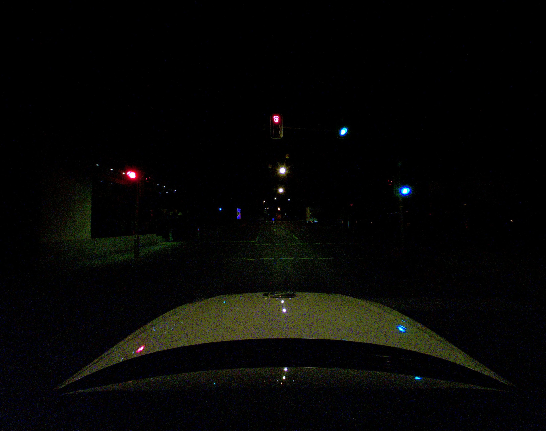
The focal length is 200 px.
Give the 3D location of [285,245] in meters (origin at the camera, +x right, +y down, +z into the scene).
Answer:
(0.49, 1.61, 10.85)

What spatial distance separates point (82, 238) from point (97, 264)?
58.1 inches

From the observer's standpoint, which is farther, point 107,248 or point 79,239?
point 107,248

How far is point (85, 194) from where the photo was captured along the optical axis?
23.5 feet

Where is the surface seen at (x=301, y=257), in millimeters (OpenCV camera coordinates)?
(935, 1574, 7592)

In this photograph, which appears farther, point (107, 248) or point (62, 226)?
point (107, 248)

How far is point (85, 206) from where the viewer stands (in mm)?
7146

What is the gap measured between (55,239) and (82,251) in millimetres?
958

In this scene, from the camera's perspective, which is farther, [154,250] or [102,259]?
[154,250]

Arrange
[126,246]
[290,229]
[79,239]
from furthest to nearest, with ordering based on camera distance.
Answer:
[290,229] → [126,246] → [79,239]

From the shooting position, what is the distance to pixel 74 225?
6736 millimetres

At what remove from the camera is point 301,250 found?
29.6 ft

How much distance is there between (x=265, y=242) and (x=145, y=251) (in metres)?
5.98

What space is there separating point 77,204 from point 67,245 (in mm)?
1345

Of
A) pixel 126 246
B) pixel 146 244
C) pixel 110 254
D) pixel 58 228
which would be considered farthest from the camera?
pixel 146 244

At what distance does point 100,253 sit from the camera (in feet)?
25.4

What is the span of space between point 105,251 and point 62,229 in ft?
5.97

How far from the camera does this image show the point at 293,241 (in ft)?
40.2

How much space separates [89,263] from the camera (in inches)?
260

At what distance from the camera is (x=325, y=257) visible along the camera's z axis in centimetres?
746

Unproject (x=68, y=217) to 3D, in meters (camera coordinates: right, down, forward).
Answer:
(-6.70, 0.10, 6.56)

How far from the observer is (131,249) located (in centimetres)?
921

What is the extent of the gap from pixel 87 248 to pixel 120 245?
1.46 m
